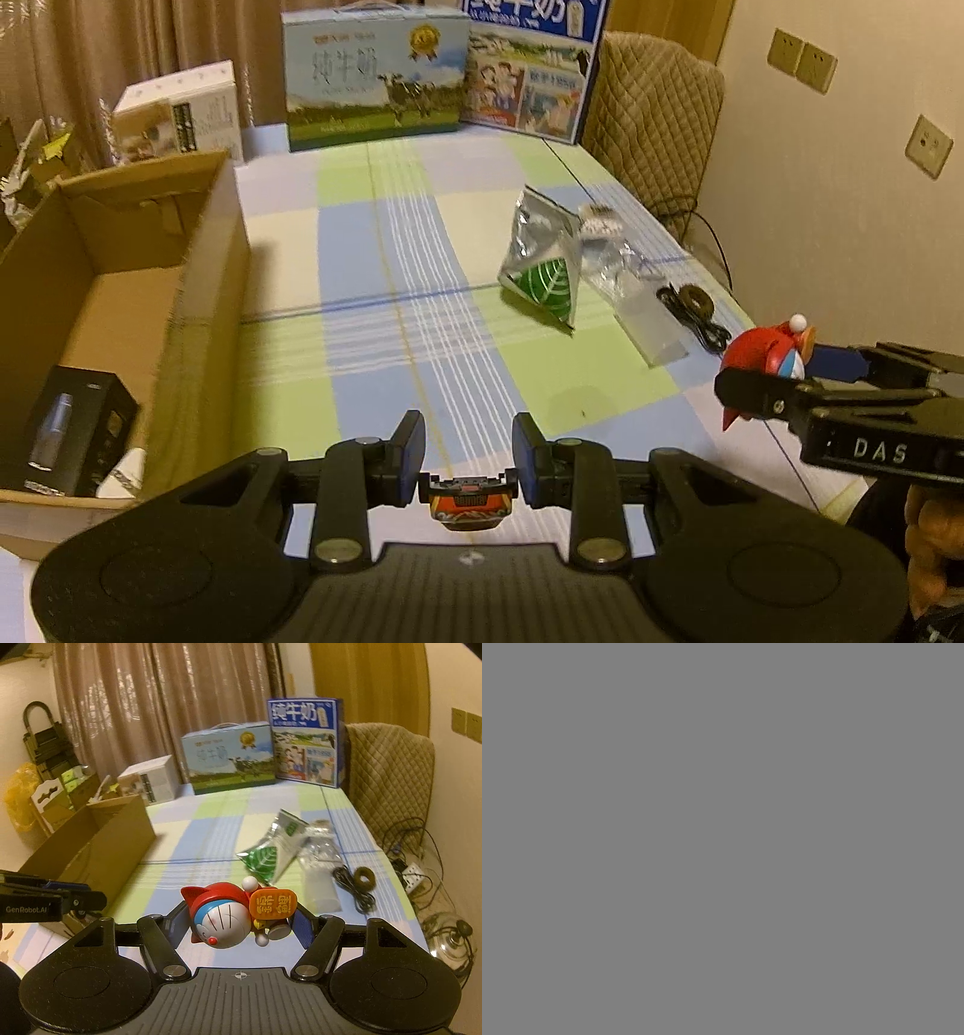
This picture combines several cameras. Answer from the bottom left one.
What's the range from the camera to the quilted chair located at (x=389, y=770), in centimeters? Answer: 66
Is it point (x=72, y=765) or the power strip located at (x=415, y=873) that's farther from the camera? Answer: point (x=72, y=765)
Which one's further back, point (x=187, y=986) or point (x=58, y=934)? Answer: point (x=58, y=934)
